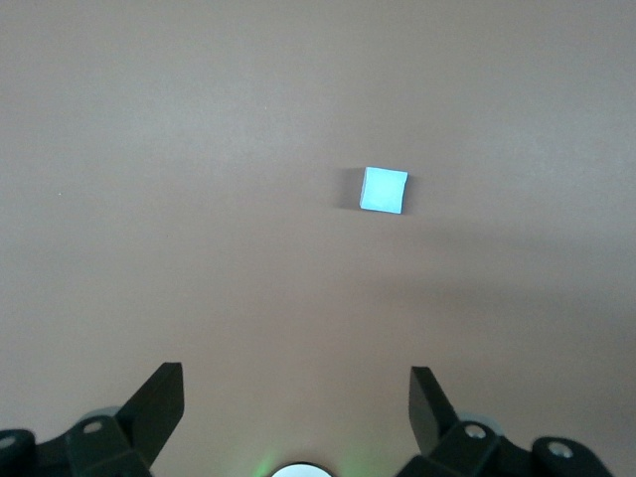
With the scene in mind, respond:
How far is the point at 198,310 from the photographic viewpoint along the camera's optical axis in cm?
67.3

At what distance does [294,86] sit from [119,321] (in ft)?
1.67

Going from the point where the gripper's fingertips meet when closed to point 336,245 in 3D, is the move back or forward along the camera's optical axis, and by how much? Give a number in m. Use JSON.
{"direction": "forward", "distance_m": 0.476}

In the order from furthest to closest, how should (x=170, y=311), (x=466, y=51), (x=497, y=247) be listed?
1. (x=170, y=311)
2. (x=497, y=247)
3. (x=466, y=51)

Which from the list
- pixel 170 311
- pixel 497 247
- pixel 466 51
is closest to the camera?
pixel 466 51

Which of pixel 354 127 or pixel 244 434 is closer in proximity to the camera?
pixel 354 127

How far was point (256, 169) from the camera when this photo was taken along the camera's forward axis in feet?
2.06

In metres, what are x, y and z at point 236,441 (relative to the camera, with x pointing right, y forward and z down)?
(-0.158, 0.709, 0.369)

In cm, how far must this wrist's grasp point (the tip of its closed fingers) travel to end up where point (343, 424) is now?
59.1

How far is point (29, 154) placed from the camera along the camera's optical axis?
647 millimetres

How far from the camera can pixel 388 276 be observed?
0.64 metres

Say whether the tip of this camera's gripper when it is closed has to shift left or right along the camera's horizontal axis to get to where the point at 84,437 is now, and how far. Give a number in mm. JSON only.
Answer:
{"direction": "left", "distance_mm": 51}

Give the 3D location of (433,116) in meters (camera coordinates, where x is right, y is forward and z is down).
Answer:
(0.176, 0.598, -0.197)

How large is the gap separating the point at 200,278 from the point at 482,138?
51.7cm

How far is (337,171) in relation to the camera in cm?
62.1

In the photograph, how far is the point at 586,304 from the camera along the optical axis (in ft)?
2.06

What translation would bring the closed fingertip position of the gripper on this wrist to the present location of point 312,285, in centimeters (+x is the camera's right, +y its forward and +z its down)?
(-0.4, 48.9, 1.0)

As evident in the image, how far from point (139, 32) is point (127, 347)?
53.4 centimetres

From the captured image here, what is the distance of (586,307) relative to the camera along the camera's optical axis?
2.060ft

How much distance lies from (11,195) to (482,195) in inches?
31.27

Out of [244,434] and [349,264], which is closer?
[349,264]

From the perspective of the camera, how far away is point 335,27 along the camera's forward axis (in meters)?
0.59

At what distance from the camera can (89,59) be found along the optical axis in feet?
2.02

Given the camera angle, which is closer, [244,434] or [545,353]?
[545,353]

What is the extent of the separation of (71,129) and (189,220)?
0.25 m

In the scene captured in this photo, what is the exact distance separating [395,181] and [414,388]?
457 millimetres

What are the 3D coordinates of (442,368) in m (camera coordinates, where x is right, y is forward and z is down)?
(0.209, 0.661, 0.216)
